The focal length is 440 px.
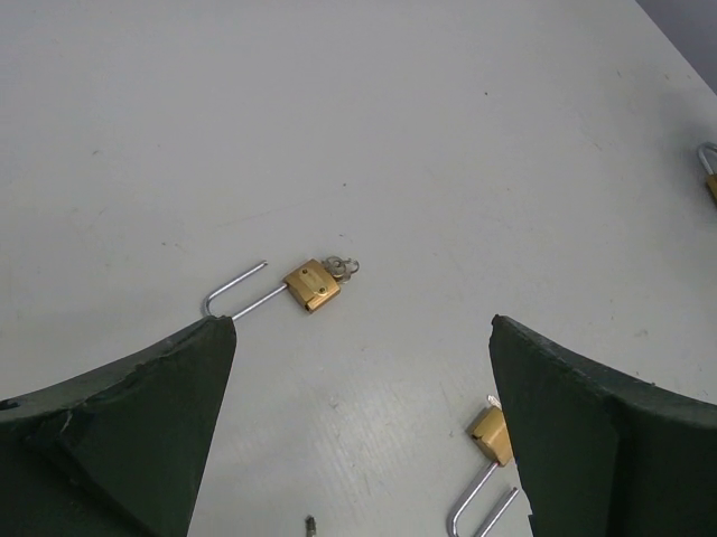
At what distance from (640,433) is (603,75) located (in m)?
0.59

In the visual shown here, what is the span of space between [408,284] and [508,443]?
0.12 metres

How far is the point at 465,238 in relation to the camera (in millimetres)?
357

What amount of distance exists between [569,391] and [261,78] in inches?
13.79

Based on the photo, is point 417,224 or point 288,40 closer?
point 417,224

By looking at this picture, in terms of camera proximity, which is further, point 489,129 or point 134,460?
point 489,129

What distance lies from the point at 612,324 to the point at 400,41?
331mm

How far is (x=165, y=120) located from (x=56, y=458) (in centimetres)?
30.4

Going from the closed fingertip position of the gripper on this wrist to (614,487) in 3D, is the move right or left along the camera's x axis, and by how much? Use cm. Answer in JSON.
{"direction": "right", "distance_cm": 4.4}

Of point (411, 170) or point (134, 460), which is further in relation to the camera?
point (411, 170)

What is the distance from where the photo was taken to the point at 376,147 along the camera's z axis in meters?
0.37

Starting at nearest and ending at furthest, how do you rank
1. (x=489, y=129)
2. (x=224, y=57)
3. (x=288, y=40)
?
1. (x=224, y=57)
2. (x=288, y=40)
3. (x=489, y=129)

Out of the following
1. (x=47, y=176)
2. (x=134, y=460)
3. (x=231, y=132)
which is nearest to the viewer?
(x=134, y=460)

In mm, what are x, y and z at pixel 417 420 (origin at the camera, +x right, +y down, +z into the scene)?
(38, 96, 284)

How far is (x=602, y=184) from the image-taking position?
441 millimetres

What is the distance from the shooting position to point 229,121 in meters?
0.33

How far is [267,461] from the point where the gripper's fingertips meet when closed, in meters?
0.14

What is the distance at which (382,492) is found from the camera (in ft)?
0.85

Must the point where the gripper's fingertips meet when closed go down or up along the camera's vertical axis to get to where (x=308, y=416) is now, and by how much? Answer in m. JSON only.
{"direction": "down", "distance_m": 0.069}

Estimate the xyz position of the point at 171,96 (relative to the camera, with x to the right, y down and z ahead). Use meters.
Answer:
(-0.141, -0.133, 0.328)

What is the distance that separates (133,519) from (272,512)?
171mm

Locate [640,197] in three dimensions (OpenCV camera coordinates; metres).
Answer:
(0.291, -0.078, 0.450)

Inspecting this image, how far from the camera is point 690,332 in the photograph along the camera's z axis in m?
0.39

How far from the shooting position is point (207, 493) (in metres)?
0.23

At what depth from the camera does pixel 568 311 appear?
1.179 ft

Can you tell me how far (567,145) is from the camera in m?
0.45

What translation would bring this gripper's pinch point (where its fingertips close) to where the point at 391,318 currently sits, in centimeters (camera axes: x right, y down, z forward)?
(2.3, 1.4, 15.9)
